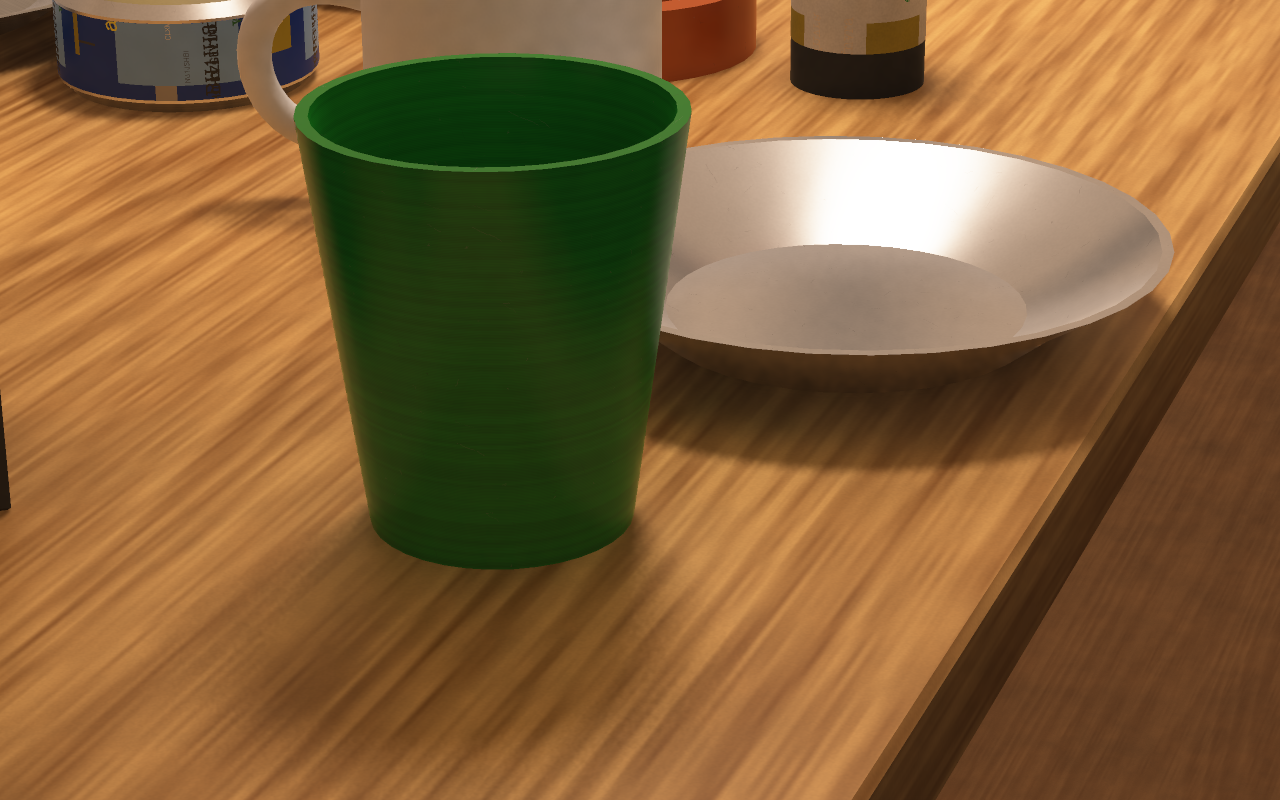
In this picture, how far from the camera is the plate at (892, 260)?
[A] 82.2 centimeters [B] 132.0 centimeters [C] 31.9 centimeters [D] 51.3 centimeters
[A] 82.2 centimeters
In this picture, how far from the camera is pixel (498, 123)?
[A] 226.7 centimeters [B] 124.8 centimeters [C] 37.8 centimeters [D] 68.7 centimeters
[D] 68.7 centimeters
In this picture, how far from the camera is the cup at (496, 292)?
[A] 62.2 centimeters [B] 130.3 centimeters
[A] 62.2 centimeters
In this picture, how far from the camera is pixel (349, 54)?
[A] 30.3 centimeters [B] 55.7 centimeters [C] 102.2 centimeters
[C] 102.2 centimeters
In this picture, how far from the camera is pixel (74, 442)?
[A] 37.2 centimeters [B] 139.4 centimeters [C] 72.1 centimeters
[C] 72.1 centimeters
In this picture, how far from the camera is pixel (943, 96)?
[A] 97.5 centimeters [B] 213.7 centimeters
[A] 97.5 centimeters
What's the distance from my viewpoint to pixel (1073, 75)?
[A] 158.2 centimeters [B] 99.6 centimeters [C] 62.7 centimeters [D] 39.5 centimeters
[B] 99.6 centimeters
